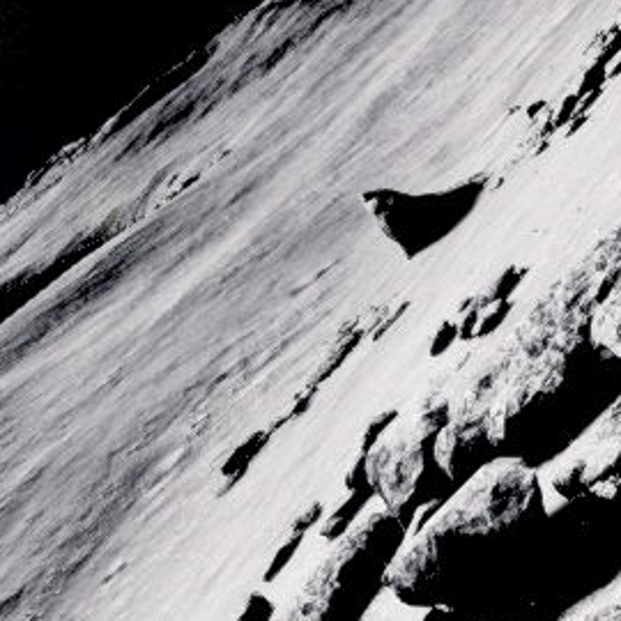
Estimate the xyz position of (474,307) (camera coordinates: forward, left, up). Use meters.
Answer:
(9.42, -2.00, 0.06)

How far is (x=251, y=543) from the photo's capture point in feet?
39.0

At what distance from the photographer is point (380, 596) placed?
18.7 feet

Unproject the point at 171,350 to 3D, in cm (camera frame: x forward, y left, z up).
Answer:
(3093, 603, -166)

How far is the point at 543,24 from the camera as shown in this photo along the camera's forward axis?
35.3m

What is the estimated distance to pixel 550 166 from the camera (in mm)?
13342

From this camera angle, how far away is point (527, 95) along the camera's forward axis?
26.8m

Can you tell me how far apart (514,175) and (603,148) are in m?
5.75

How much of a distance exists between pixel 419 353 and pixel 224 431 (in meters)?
10.5

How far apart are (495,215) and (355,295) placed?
8.22m

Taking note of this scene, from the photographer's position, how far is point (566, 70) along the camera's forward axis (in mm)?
23505

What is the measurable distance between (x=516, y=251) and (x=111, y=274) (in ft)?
197

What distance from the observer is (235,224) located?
5506 cm

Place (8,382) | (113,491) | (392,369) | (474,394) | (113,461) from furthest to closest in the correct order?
1. (8,382)
2. (113,461)
3. (113,491)
4. (392,369)
5. (474,394)

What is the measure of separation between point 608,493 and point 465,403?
1.99m

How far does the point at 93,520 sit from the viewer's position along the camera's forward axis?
2264 centimetres

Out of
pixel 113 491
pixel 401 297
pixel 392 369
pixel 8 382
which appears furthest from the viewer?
pixel 8 382

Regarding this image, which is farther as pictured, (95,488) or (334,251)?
(334,251)

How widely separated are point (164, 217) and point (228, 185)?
9.13 metres

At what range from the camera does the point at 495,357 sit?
232 inches

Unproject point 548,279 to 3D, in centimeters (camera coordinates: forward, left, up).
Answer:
(807, -248, 35)

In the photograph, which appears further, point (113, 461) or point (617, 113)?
point (113, 461)
